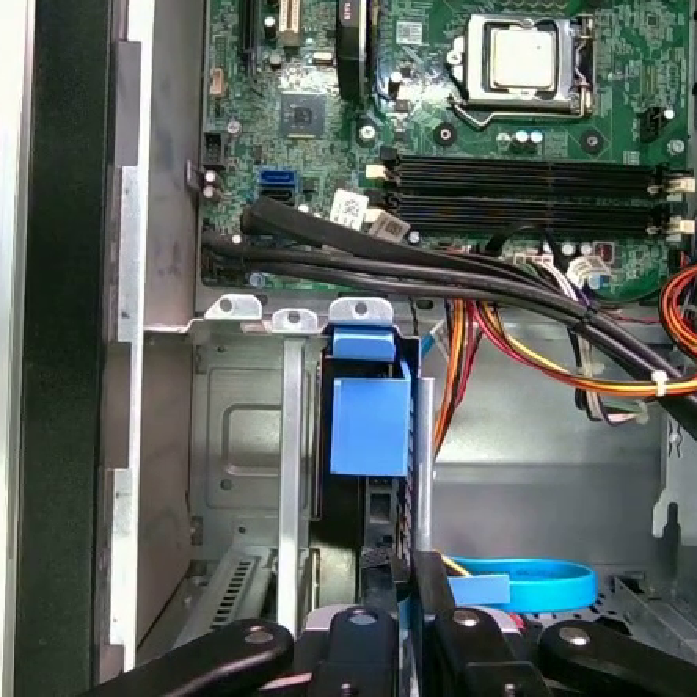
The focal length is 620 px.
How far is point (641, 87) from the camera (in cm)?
31.6
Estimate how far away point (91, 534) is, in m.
0.149
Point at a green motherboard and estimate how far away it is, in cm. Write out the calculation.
Pixel: (277, 109)
Edges: (206, 88), (689, 88)
Span in the image = 689 − 206 = 483 px
Actual span ≈ 24.6 cm
Distance = focal length × actual span / span in the image = 620 × 24.6 / 483 = 31.6 cm
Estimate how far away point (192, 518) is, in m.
0.315
